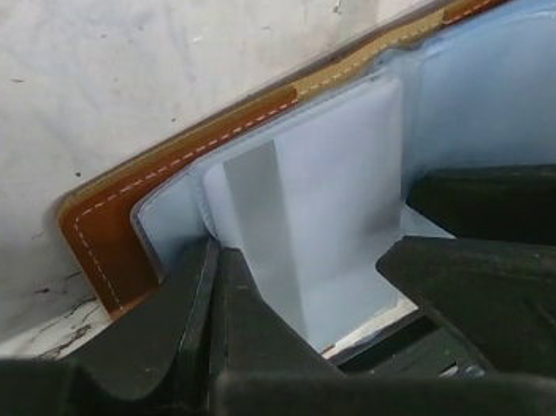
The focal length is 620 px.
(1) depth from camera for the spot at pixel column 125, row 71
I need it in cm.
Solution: 11.2 centimetres.
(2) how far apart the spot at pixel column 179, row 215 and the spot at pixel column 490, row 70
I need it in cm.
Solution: 8.9 centimetres.
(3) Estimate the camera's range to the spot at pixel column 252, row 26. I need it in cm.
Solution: 12.4 centimetres.
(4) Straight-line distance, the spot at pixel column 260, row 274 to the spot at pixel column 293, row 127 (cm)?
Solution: 4.2 centimetres.
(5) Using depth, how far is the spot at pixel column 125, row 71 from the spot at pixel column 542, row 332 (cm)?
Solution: 11.3 centimetres.
